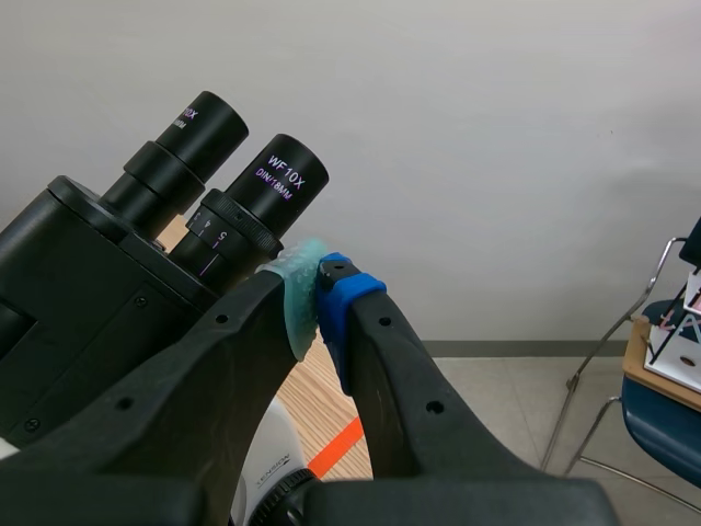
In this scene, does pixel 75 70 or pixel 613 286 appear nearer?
pixel 75 70

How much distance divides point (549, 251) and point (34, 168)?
1304mm

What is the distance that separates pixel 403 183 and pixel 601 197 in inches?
20.03

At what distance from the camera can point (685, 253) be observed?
3.045 ft

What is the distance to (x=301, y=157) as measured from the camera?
0.534ft

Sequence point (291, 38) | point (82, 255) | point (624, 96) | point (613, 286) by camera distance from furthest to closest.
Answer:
point (613, 286) → point (624, 96) → point (291, 38) → point (82, 255)

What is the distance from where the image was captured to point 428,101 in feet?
3.00

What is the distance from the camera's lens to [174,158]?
7.12 inches

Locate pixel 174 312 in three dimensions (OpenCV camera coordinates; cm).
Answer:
(-6.1, 1.7, 14.3)

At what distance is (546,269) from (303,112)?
0.81 m

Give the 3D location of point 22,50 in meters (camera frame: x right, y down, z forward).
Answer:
(-0.647, -0.406, 0.817)

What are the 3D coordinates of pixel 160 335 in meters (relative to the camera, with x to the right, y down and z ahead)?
(-0.066, 0.025, 0.142)

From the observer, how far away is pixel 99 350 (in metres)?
0.14

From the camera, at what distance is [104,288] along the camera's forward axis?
0.448ft

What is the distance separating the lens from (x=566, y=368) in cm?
147.1

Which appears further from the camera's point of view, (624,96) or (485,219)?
(485,219)

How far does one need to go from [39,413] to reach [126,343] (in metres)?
0.03

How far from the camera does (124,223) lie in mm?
143

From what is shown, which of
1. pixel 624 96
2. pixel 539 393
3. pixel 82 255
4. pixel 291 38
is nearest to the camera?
pixel 82 255

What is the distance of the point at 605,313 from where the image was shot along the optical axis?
4.392 feet

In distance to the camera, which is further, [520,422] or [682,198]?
[520,422]

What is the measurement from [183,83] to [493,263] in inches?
35.38

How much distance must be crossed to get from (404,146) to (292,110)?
0.854ft
